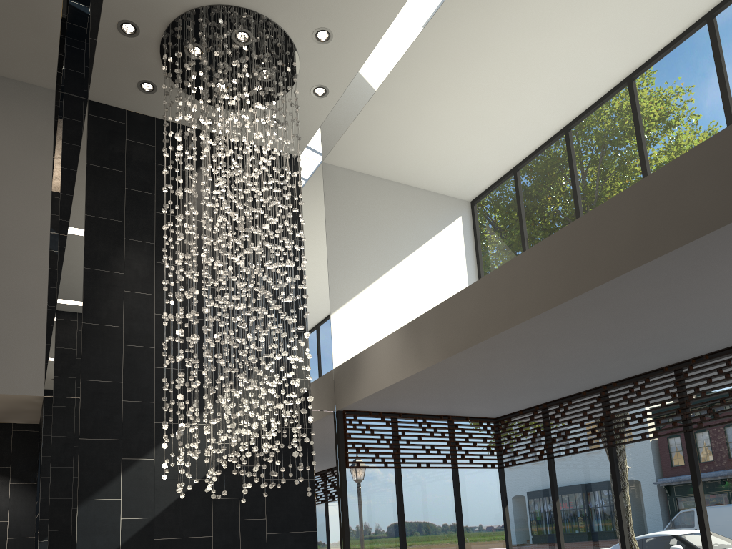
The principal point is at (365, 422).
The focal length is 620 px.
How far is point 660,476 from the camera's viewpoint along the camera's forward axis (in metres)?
5.97

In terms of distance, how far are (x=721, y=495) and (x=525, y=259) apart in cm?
289

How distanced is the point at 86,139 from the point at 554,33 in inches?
184

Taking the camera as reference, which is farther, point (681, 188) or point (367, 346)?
point (367, 346)

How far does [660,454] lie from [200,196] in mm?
5454

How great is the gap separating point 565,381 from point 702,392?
123 centimetres

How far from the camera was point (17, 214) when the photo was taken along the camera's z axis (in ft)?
18.9

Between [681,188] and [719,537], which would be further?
[719,537]

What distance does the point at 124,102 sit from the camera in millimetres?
6370

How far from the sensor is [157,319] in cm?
620

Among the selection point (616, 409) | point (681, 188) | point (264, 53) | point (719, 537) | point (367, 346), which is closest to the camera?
point (681, 188)

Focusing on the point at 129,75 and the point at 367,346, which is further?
the point at 367,346

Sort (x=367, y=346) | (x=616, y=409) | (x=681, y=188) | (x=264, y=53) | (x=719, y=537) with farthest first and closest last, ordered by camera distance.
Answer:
(x=367, y=346)
(x=616, y=409)
(x=264, y=53)
(x=719, y=537)
(x=681, y=188)

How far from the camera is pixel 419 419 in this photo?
293 inches

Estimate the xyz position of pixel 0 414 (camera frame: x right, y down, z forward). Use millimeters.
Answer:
(-3631, -83, 6121)

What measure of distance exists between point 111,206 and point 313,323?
2.38 metres

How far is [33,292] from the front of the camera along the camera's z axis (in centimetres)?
568

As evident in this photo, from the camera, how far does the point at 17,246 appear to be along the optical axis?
5.69 metres

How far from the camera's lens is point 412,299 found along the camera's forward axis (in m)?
7.84

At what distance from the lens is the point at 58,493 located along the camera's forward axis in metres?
5.46

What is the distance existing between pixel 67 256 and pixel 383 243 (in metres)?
3.67

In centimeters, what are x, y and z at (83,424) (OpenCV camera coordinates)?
(-260, 2, 567)

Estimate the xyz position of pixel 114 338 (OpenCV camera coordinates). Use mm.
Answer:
(-2428, -813, 5957)
